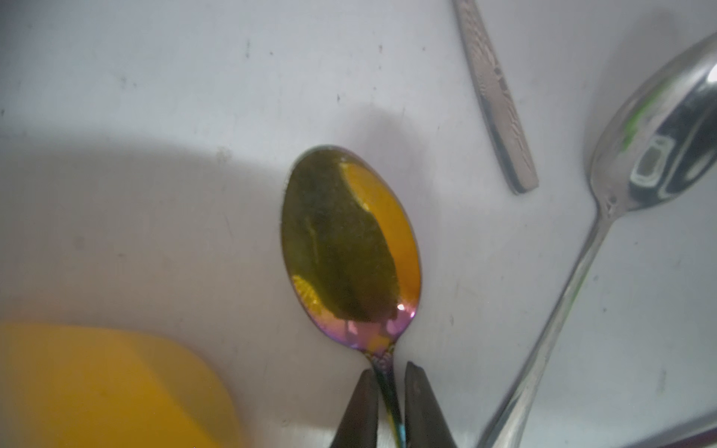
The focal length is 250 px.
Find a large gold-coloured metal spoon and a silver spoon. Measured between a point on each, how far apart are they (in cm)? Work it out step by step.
Large gold-coloured metal spoon: pixel (347, 235), depth ≈ 7.7 cm
Silver spoon: pixel (655, 150), depth ≈ 8.6 cm
Gap across the image ≈ 10.9 cm
Depth gap = 8.6 − 7.7 = 0.9 cm
Straight-line distance = √(gap across the image² + depth gap²) = √(10.9² + 0.9²) = 10.9 cm
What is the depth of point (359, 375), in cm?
9.7
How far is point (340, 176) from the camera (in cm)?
7.6
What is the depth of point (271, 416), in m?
0.10
